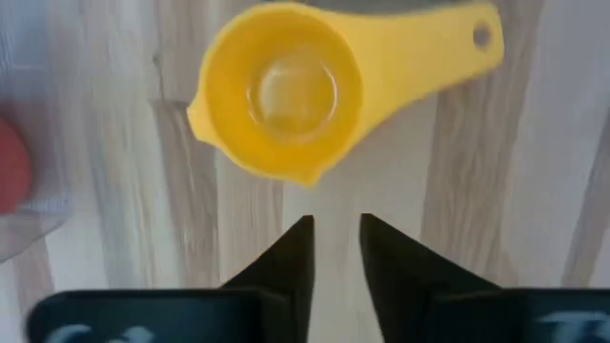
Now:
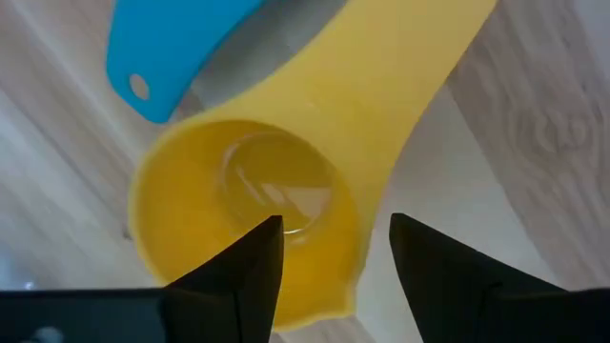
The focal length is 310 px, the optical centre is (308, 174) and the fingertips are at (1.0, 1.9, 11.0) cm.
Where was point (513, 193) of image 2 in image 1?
[429, 195]
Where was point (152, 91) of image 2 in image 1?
out of view
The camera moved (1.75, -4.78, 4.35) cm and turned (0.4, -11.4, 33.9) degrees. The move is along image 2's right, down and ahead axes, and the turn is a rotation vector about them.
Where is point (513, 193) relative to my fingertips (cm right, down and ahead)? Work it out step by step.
In image 1: (429, 195)
Lens distortion: small
With the camera's turn undone = (429, 195) rotated by (-0.4, 11.4, -33.9) degrees = (494, 102)
Parallax in y = 102 - 193 = -91 px
Pixels from centre = 102 - 174 = -72 px
Depth = (focal length × move down - pixels from centre × move ahead) / parallax = (310 × (-4.78) - (-72) × 4.35) / (-91) = (-1481.8 - (-313.2)) / (-91) = -1168.6 / (-91) = 12.8 cm
Right of the camera = (x - centre x) × depth / focal length = (513 - 308) × 12.8 / 310 = 8.5 cm
Down from the camera = (y - centre y) × depth / focal length = (193 - 174) × 12.8 / 310 = 0.8 cm
Offset = (right, down, depth) - fingertips = (8.5, 0.8, 12.8) - (1.0, 1.9, 11.0) = (7.5, -1.1, 1.8) cm
Is that point where the fingertips would close? no
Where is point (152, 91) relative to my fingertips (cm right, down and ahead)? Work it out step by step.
In image 1: out of view, so can't triangulate
Depth ≈ 11.3 cm
Right of the camera = (x - centre x) × depth / focal length = (152 - 308) × 11.3 / 310 = -5.7 cm
Down from the camera = (y - centre y) × depth / focal length = (91 - 174) × 11.3 / 310 = -3.0 cm
Offset = (right, down, depth) - fingertips = (-5.7, -3.0, 11.3) - (1.0, 1.9, 11.0) = (-6.7, -4.9, 0.3) cm
Is that point where the fingertips would close? no
